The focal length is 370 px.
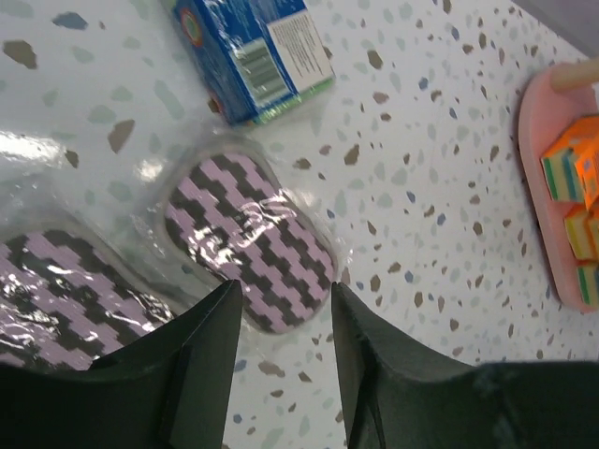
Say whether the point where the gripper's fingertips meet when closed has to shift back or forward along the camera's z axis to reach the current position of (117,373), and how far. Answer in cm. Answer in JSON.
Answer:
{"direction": "back", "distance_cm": 8.6}

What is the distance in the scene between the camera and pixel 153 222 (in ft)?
0.78

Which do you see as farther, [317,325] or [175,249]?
[317,325]

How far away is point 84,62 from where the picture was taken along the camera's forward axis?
0.25m

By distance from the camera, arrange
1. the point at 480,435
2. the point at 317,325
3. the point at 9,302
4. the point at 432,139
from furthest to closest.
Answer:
the point at 432,139 → the point at 317,325 → the point at 9,302 → the point at 480,435

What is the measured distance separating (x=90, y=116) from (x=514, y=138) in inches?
19.64

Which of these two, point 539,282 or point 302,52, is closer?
point 302,52

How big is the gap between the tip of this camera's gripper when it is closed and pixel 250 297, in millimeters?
127

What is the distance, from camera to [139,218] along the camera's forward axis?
27.7 centimetres

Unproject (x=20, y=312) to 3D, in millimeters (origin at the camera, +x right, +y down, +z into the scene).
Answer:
(-157, 47, 199)

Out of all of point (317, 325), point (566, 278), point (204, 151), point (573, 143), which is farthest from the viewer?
point (566, 278)

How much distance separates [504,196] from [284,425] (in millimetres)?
398

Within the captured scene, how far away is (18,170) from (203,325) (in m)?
0.23

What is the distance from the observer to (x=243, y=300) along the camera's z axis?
26.7cm

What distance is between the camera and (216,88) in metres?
0.27

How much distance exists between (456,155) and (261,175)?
0.920 feet

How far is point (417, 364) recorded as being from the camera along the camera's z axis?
0.07 metres

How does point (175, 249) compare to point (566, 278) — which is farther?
point (566, 278)

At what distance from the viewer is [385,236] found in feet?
1.30

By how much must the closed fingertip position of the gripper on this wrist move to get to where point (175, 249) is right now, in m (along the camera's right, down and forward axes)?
(-0.078, -0.010, 0.093)

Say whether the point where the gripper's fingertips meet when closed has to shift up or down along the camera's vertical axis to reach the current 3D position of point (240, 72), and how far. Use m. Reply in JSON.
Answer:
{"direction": "up", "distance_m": 0.128}

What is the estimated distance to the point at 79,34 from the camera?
24.9cm

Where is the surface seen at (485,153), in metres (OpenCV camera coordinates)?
(0.231, -0.095, 0.466)

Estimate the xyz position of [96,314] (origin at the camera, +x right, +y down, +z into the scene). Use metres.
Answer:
(-0.125, 0.052, 0.217)

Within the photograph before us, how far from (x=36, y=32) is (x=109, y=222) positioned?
0.13 m

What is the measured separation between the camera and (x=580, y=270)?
1.773ft

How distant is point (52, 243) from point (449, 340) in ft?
1.43
